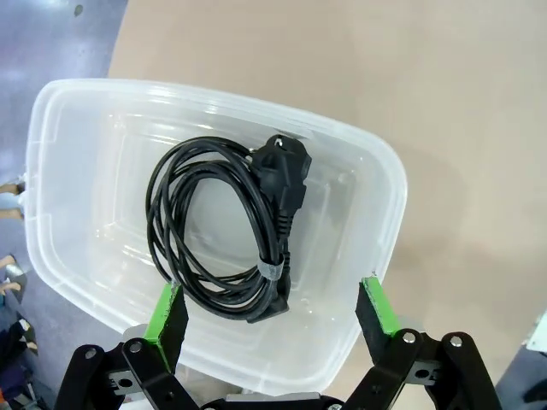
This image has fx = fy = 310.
[request] Which is nearer to us in this shot, the point at (260, 263) or the point at (415, 329)?
[reply] The point at (415, 329).
[request] What is the Euclidean distance between the point at (71, 155) and the point at (40, 289)? I need it in inches. Roughly is fine.
[reply] 86 inches.
[request] What depth does the camera see the point at (520, 211) at? I need it in inches. Roughly is fine.
[reply] 10 inches.
[request] Depth of the point at (462, 40) from the viewer? I need it in inches. Roughly is fine.
[reply] 9 inches.
[request] From the camera's viewpoint, is the point at (71, 155) closer in than the point at (40, 289)? Write 1 for yes and 0 for no.
[reply] 1
[request] depth of the point at (207, 119)
I need it in inches. Roughly is fine.
[reply] 12 inches.
